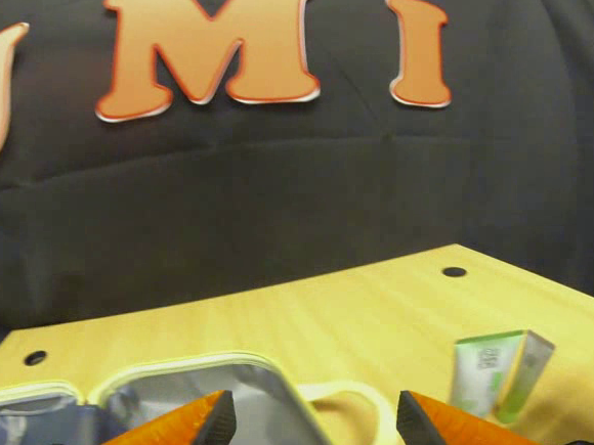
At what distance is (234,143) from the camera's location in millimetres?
532

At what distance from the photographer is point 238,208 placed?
0.573m

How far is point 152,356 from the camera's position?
434 millimetres

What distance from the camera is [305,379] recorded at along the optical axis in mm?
363

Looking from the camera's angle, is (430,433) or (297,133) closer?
(430,433)

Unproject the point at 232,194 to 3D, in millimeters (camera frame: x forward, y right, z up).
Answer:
(562, -111, 56)

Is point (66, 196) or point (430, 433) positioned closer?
point (430, 433)

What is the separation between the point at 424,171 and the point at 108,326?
2.456 ft

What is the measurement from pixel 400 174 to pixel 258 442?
0.602 metres

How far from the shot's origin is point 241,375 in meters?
0.326

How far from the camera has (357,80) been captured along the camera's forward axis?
0.562 metres

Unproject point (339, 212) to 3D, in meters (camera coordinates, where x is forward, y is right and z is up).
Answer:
(0.643, 0.083, 0.024)

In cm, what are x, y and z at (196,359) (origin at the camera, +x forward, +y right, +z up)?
(32.4, -11.5, -17.0)

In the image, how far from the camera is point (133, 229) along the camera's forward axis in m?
0.527

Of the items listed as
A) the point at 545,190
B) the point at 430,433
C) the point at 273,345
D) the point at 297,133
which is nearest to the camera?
the point at 430,433

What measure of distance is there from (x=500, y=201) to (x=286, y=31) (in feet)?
2.260

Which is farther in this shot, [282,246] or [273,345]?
[282,246]

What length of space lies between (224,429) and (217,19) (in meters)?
0.596

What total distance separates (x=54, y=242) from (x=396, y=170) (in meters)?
0.692

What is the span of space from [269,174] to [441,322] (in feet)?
1.309

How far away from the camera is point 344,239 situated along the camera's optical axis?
2.184 ft

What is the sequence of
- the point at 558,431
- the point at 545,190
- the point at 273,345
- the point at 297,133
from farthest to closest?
the point at 545,190 → the point at 297,133 → the point at 273,345 → the point at 558,431

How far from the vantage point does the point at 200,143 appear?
51.4cm
